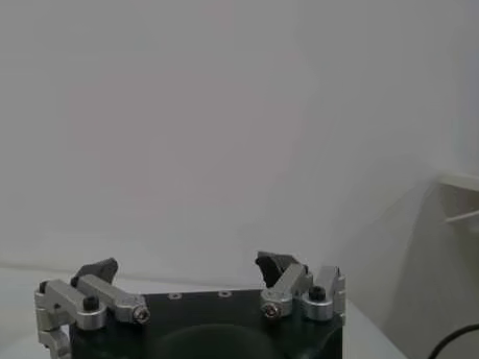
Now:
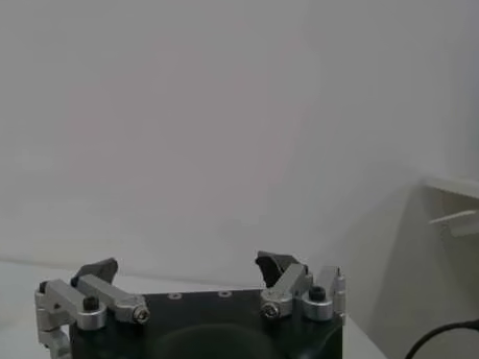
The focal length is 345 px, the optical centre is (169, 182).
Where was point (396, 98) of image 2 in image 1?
[409, 95]
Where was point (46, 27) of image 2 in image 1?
[53, 32]
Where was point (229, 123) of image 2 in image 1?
[239, 124]
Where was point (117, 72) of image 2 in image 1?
[125, 75]
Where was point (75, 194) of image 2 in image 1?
[85, 199]
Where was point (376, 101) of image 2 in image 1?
[388, 99]
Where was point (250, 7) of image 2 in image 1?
[259, 7]
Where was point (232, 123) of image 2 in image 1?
[242, 124]
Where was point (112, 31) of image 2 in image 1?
[119, 34]
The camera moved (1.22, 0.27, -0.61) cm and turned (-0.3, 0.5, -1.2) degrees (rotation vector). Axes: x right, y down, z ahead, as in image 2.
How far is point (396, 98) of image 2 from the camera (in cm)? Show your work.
Same point in image 1: (409, 95)
Lens distortion: small
With the camera's turn undone = (409, 95) rotated by (0.3, -0.5, 1.2) degrees = (407, 99)
Parallax in x = 407 − 396 = 11 px
Pixels from centre = 407 − 169 = 238 px
Depth = (focal length × move right − pixels from centre × move ahead) / parallax = (345 × 1.22 − 238 × (-0.61)) / 11 = (420.9 − (-145.18)) / 11 = 566.08 / 11 = 51.5 cm
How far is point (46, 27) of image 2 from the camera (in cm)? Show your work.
Same point in image 1: (53, 32)
Lens distortion: small
With the camera's turn undone = (53, 32) rotated by (0.3, -0.5, 1.2) degrees = (53, 27)
Parallax in x = 53 − 46 = 7 px, too small to triangulate
Depth ≈ 52.0 cm
